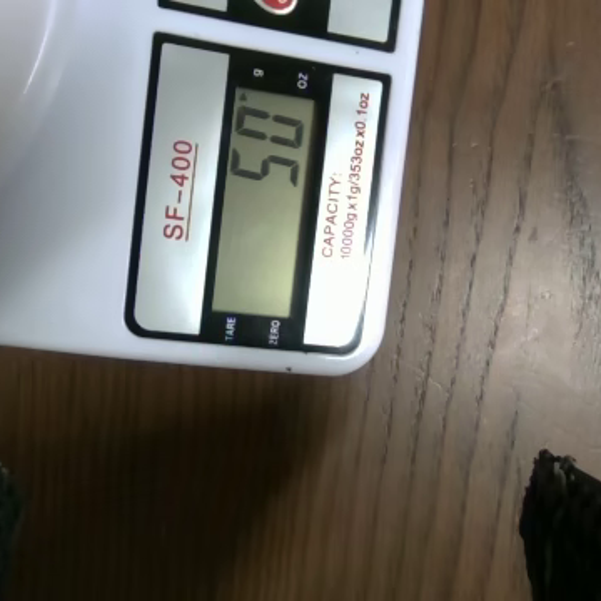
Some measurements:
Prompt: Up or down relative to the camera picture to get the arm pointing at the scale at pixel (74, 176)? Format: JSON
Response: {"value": "up"}

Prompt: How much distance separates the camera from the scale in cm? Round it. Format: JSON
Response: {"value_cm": 12}

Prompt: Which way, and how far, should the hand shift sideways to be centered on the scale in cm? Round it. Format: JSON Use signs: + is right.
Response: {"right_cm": -4}

